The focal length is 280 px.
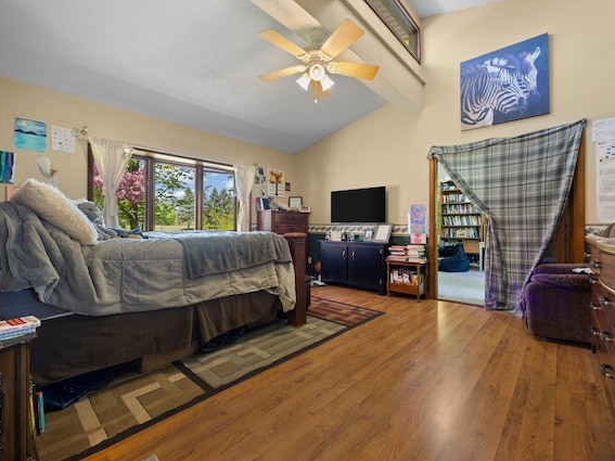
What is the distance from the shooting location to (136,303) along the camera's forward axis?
174 centimetres

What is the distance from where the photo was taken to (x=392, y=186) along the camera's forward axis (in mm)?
4256

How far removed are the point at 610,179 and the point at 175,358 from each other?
4176 millimetres

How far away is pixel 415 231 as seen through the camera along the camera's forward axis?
154 inches

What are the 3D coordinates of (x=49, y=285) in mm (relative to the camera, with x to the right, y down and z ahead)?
(-1271, 274, 1470)

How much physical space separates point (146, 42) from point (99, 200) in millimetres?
1922

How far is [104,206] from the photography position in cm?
352

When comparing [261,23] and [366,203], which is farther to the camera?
[366,203]

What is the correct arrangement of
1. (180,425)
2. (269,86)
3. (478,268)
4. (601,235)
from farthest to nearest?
1. (478,268)
2. (269,86)
3. (601,235)
4. (180,425)

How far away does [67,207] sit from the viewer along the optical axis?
154 cm

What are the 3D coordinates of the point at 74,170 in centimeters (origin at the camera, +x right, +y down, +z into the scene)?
(-260, -67, 332)

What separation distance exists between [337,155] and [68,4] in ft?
11.9

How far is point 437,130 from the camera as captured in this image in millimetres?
3749

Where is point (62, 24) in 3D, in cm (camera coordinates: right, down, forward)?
(-200, -169, 243)

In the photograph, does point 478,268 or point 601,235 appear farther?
point 478,268

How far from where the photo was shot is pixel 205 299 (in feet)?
6.69

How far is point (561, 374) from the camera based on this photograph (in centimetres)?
178

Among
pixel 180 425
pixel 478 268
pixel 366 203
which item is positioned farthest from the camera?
pixel 478 268

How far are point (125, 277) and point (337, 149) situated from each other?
402 cm

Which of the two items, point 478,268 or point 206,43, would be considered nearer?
point 206,43

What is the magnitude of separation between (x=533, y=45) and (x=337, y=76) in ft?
7.19

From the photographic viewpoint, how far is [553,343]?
2273 mm

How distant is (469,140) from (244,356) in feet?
11.6
